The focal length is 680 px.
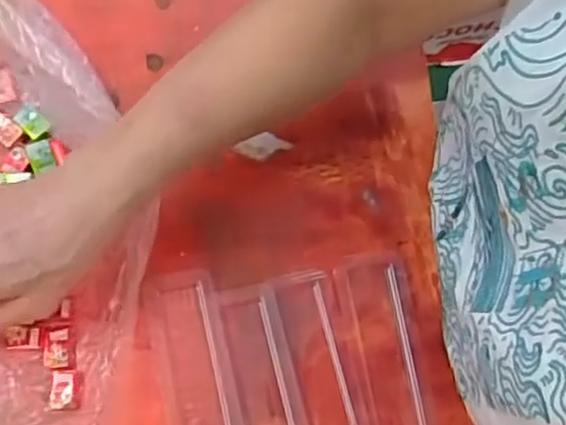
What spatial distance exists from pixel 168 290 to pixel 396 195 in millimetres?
172

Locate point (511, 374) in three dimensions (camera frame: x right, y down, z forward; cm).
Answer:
(10.7, 7.6, 31.6)

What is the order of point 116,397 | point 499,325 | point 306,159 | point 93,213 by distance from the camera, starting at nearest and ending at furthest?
1. point 499,325
2. point 93,213
3. point 116,397
4. point 306,159

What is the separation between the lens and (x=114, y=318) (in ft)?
1.476

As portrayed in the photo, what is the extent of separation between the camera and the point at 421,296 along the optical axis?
0.463 m

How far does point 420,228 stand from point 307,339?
111 mm

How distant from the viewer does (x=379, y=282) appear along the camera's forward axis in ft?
1.518

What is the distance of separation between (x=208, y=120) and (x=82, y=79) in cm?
12.5

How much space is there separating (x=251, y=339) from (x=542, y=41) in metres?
0.251

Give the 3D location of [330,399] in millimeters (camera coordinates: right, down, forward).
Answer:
(31, 123, 437)

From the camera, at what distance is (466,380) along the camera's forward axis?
15.68 inches

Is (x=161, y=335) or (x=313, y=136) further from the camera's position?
(x=313, y=136)

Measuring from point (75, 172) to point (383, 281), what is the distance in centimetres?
21.4

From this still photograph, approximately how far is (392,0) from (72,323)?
0.929 feet

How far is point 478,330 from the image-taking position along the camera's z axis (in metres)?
0.351

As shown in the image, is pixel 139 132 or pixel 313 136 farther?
pixel 313 136

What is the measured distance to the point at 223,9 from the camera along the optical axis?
0.524 meters

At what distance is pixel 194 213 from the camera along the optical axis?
0.464 meters

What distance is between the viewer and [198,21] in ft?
1.703

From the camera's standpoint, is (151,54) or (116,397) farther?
(151,54)

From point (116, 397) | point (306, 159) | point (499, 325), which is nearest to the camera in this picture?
point (499, 325)

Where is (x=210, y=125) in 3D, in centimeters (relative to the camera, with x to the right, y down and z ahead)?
(-4.1, -4.9, 39.0)

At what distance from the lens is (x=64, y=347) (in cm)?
43.7
